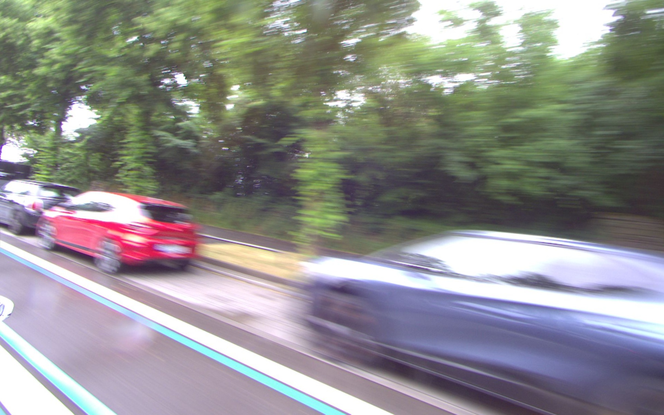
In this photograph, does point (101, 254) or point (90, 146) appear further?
point (90, 146)

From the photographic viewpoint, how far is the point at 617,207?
1058cm

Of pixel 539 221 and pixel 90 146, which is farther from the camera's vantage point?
pixel 90 146

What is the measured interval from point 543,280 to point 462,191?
11410 millimetres

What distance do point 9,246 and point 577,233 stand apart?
14.7 meters

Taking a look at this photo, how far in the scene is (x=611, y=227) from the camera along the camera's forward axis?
948 cm

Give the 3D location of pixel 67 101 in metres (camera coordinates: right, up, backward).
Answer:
(-12.84, 5.35, -16.48)

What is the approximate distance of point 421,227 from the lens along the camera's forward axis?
11996 mm

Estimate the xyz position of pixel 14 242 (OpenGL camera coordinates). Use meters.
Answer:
(-7.22, -0.57, -7.73)

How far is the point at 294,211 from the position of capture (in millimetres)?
15107

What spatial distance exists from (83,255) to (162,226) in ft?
8.64

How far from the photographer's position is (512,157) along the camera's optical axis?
10.3 m

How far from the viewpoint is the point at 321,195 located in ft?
26.5

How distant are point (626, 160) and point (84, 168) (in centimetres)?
3229

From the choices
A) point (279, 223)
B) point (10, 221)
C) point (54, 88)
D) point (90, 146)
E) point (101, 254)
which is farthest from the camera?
point (90, 146)

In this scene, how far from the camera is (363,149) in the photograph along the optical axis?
43.7 feet

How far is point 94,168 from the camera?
28.0 meters

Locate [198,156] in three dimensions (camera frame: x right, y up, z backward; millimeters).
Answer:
(-7726, 3296, -19531)

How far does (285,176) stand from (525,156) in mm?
9519

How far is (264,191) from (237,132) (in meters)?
3.17

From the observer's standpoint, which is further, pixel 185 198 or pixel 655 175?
pixel 185 198

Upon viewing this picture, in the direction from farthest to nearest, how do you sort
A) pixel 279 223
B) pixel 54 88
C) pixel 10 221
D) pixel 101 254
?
pixel 54 88 → pixel 279 223 → pixel 10 221 → pixel 101 254

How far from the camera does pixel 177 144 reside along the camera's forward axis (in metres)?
17.5
